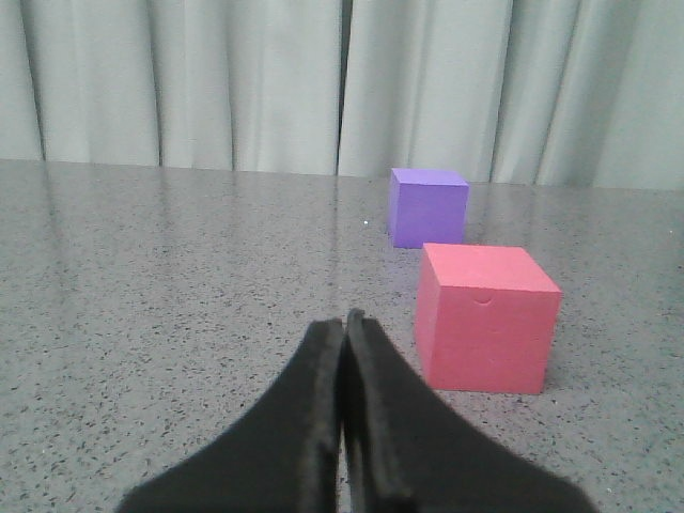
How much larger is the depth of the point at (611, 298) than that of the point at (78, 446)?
16.6 centimetres
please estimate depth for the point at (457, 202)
45.9 centimetres
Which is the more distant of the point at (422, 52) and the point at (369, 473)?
the point at (422, 52)
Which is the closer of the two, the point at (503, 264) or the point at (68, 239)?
the point at (503, 264)
